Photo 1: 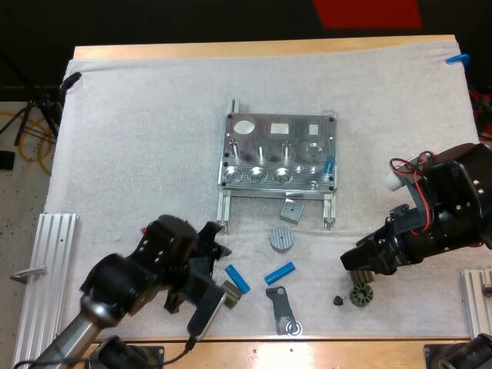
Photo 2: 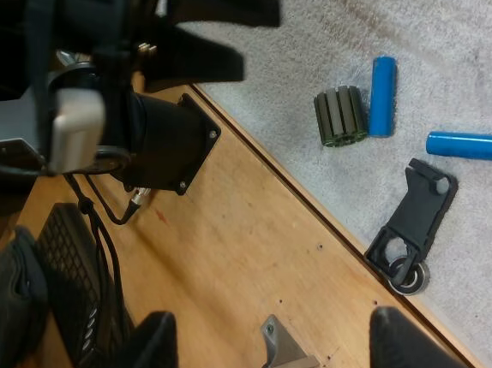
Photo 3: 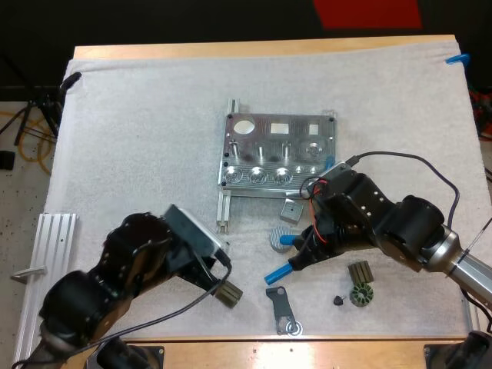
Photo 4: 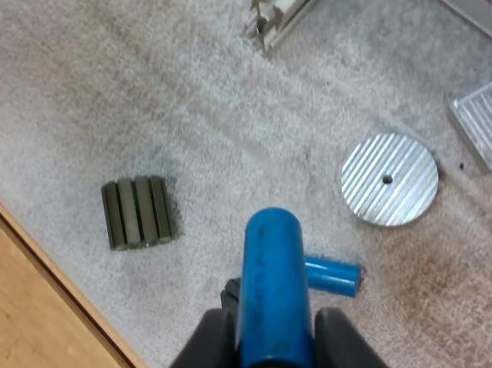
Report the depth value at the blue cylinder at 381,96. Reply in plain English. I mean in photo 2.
The camera is 430 mm from the blue cylinder at 381,96.

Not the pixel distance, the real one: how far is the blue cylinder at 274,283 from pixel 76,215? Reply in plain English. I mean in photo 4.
My estimate is 278 mm.

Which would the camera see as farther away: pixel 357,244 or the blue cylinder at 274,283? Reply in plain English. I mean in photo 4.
It's pixel 357,244.

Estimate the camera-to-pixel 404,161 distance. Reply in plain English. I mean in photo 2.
427 mm or so.

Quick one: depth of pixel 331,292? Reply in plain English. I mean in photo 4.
About 292 mm from the camera.

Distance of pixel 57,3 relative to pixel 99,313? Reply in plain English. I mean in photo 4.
It comes to 230 mm.

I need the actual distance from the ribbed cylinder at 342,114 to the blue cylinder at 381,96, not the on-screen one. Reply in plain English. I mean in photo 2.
~35 mm

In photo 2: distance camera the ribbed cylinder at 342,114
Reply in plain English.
Its depth is about 432 mm.

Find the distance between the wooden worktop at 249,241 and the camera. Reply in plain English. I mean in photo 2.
524 mm.

